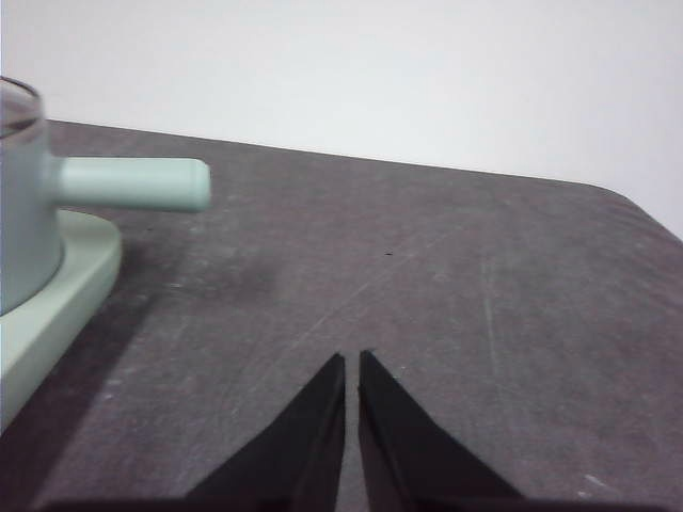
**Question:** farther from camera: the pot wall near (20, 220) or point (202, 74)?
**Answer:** point (202, 74)

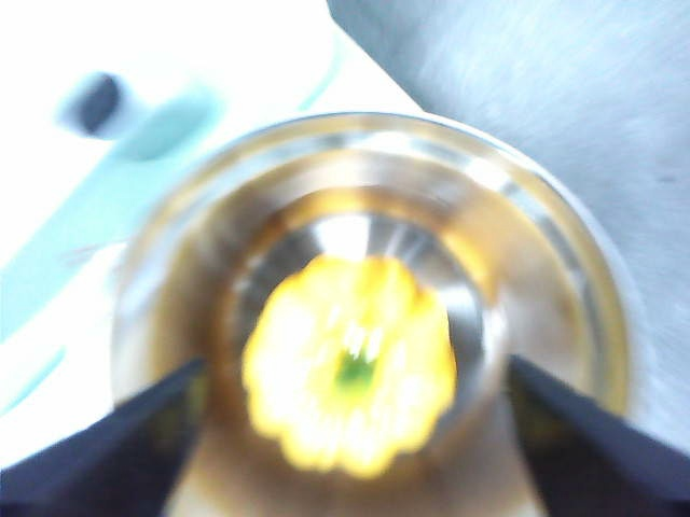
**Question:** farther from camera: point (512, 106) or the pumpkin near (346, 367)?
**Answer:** point (512, 106)

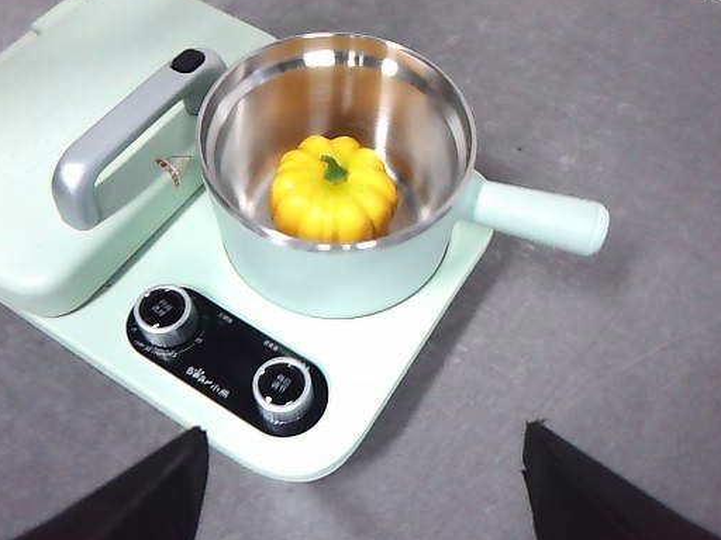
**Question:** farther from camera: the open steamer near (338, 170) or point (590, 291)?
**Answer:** point (590, 291)

